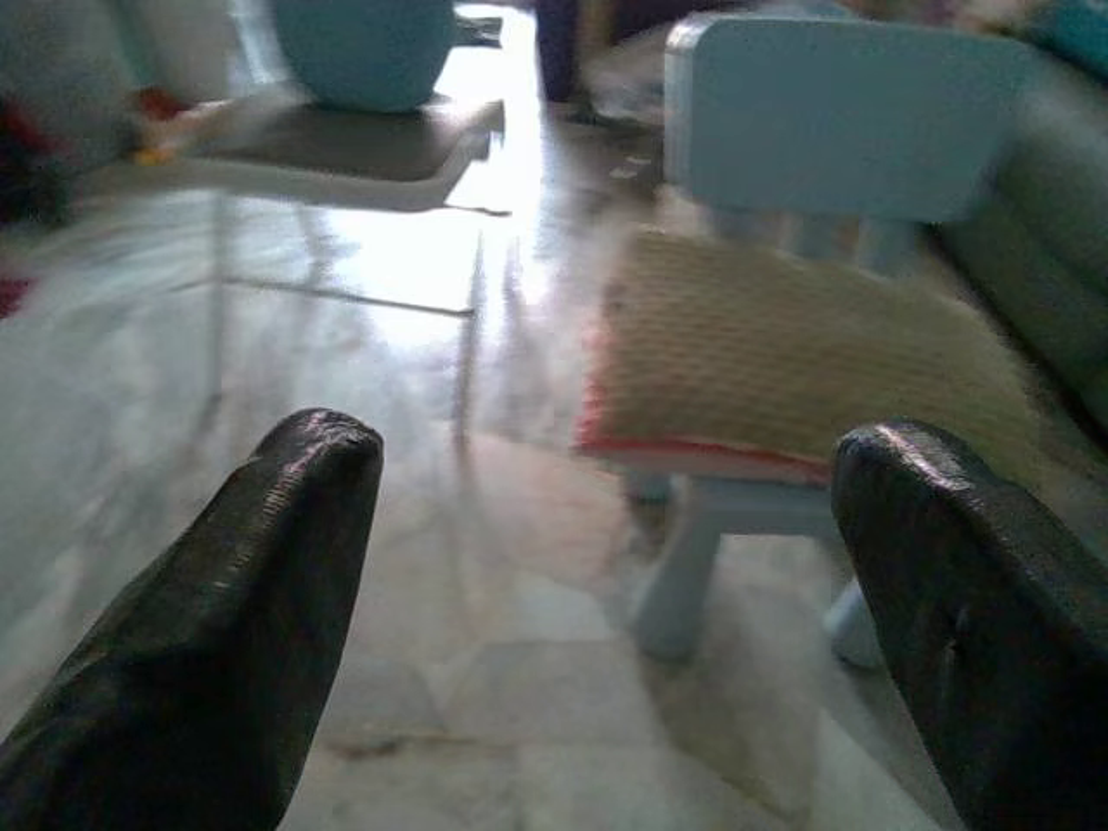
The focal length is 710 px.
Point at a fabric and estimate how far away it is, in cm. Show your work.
Location: (752, 350)
Opposite edges: (600, 342), (1020, 375)
Size in pixels = sqrt((1020 - 600)**2 + (375 - 342)**2) = 421 px
True size ~ 41.3 cm
Distance from the camera = focal length * true size / size in pixels = 710 * 41.3 / 421 = 69.7 cm
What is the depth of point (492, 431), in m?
1.127
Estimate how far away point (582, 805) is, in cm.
77.0
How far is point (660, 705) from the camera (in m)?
0.842
